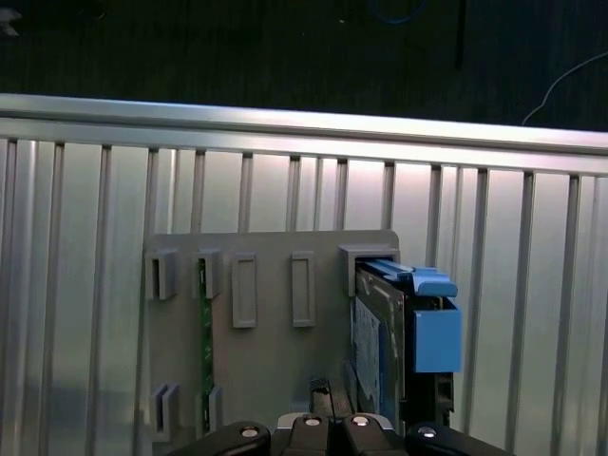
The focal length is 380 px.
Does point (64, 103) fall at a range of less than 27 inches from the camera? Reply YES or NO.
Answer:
YES
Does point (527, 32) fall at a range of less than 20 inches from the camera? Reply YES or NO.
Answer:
NO
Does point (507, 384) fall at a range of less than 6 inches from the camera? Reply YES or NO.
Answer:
NO
